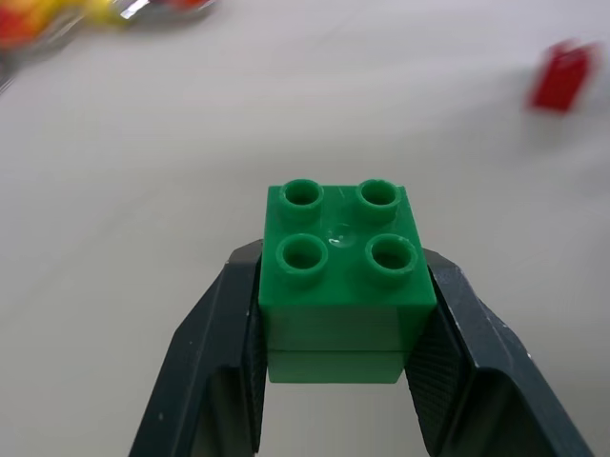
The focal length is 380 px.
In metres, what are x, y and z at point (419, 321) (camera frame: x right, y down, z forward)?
(0.022, 0.017, 0.071)

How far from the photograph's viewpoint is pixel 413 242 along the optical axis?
7.6 centimetres

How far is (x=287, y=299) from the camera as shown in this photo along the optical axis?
6.8 centimetres

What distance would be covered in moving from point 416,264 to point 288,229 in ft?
0.087

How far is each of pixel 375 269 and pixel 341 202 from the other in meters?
0.021

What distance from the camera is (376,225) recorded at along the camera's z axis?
7.9cm

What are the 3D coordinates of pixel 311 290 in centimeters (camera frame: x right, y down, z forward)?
(0.1, 1.1, 6.9)

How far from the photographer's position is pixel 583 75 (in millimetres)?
261

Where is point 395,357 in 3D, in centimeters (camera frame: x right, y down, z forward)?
(2.0, 2.8, 8.2)

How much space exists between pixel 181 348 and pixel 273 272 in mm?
21

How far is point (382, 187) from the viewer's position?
0.083 m

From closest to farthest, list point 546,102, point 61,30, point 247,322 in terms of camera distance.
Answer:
point 247,322, point 546,102, point 61,30

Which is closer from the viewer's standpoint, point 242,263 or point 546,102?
point 242,263

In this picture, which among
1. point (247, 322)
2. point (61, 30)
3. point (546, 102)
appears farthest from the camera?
point (61, 30)

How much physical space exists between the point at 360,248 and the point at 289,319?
0.064 feet

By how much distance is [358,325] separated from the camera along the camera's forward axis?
2.85 inches

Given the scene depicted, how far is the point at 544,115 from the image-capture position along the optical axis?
0.954 ft

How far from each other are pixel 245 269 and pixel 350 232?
23 millimetres

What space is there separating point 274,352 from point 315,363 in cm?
1.0

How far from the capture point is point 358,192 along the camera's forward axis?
81 mm

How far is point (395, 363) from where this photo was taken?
0.275ft

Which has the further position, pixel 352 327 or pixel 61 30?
pixel 61 30

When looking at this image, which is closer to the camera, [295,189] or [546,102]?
[295,189]
